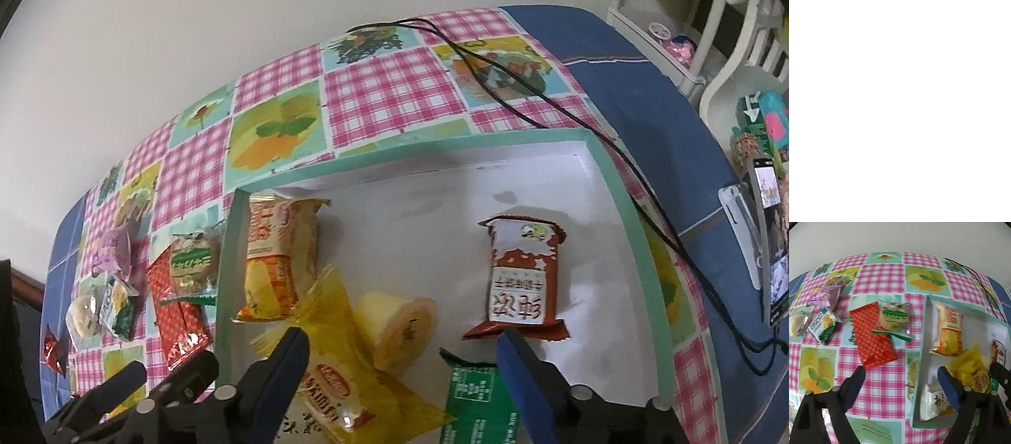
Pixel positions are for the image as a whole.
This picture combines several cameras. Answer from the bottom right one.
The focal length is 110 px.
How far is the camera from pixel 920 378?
0.516ft

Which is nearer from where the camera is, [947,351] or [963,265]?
[947,351]

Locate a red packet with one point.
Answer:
(872,334)

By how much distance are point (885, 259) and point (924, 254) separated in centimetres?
14.6

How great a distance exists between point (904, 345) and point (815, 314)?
232 millimetres

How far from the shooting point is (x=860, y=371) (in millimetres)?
87

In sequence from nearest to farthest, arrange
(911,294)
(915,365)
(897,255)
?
(915,365) → (911,294) → (897,255)

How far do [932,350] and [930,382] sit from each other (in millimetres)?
57

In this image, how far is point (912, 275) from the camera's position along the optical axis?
0.242m

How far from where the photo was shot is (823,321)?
163mm

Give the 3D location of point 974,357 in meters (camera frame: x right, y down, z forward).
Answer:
(0.119, 0.037, 0.134)

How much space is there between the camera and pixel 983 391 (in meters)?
0.103

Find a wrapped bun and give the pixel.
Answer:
[795, 324]

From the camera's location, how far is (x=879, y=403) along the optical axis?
0.461 feet

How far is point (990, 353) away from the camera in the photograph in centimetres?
17.6

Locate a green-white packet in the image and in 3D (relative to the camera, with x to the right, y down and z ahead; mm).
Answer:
(822, 326), at (-147, -16, 160)

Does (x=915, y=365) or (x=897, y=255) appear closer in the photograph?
(x=915, y=365)

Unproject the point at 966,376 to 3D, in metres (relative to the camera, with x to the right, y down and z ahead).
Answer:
(0.095, 0.061, 0.119)

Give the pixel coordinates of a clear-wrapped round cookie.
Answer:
[893, 317]

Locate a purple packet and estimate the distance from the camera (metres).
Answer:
(824, 297), 0.178 metres

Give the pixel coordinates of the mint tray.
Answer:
(1010, 341)

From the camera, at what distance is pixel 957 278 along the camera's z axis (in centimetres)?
25.8
